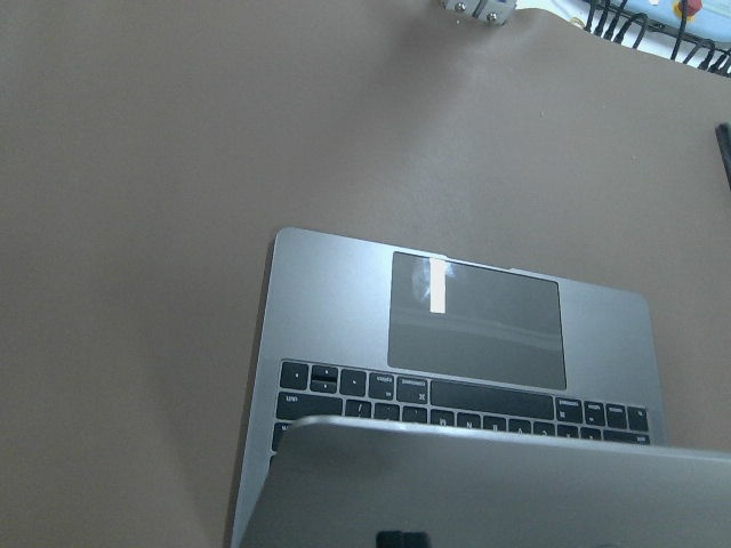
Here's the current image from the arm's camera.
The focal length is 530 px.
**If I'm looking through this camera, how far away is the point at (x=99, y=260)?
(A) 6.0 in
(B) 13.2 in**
(B) 13.2 in

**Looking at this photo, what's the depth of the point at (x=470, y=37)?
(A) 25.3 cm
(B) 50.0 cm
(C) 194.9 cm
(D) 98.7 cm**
(B) 50.0 cm

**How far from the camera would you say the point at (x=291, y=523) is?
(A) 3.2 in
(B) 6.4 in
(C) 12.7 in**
(B) 6.4 in

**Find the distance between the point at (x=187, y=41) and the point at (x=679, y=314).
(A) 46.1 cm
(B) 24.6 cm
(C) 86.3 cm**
(A) 46.1 cm

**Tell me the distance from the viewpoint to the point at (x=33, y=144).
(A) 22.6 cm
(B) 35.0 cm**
(B) 35.0 cm

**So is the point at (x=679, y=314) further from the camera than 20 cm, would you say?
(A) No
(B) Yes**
(B) Yes

